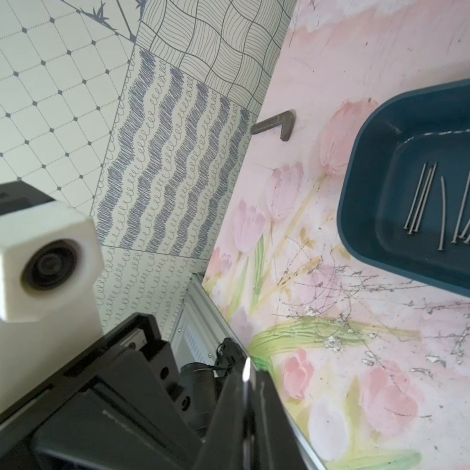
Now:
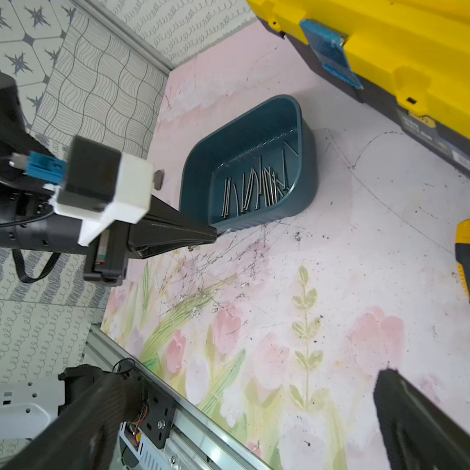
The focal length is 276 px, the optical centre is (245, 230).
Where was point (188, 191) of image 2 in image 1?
[355, 183]
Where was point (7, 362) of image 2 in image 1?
[119, 303]
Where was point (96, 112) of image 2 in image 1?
[212, 13]
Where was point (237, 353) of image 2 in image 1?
[402, 448]
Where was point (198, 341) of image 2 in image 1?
[334, 386]
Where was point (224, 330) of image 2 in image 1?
[382, 402]
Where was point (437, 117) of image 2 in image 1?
out of view
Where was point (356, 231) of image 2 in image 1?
out of view
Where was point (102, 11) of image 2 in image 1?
out of view
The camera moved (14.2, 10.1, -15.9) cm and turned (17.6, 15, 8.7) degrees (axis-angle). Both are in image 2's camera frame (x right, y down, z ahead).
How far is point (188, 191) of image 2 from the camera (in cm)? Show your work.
Match in image 1: (355, 183)
Lens distortion: small
Corrected for the turn = (355, 183) rotated by (-17.6, -15, -8.7) degrees = (275, 259)
Parallax in x = 275 - 188 = 87 px
Pixels from centre = 275 - 245 = 30 px
Depth = (focal length × move right - pixels from centre × move ahead) / parallax = (276 × 14.2 - 30 × (-15.9)) / 87 = (3919.2 - (-477)) / 87 = 4396.2 / 87 = 50.5 cm
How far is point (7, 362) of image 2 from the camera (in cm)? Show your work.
Match in image 1: (119, 303)
Lens distortion: small, but non-square pixels can throw off triangulation
Depth by eye ≈ 61.5 cm
